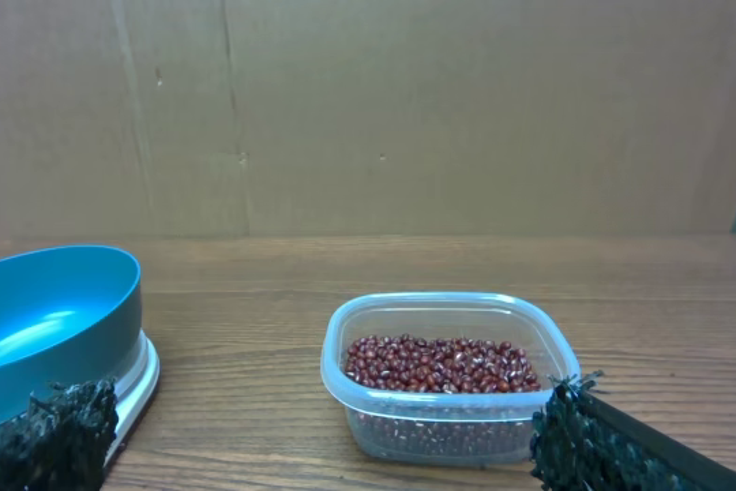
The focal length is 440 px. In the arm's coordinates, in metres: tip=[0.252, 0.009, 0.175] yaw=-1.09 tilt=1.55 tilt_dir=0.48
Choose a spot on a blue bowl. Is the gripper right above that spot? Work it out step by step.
Blue bowl: pixel (26, 325)
Spot straight below the gripper: below the image
Gap right in the image ~ -0.267 m
Gap up in the image ~ 0.235 m
Image right, in the arm's axes = (cos(yaw), sin(yaw)) = (cos(-1.09), sin(-1.09)) = (0.462, -0.887)
Image up, in the arm's axes = (-sin(yaw), cos(yaw)) = (0.887, 0.462)
Move = gap right * image right + gap up * image up = -0.267 * (0.462, -0.887) + 0.235 * (0.887, 0.462) = (0.085, 0.345) m
Goal = tip + move = (0.252, 0.009) + (0.085, 0.345) = (0.337, 0.354) m
Length of the move = sqrt(0.085**2 + 0.345**2) = 0.355 m
Lined up (within 0.02 m)? 0.355 >= 0.02, so no
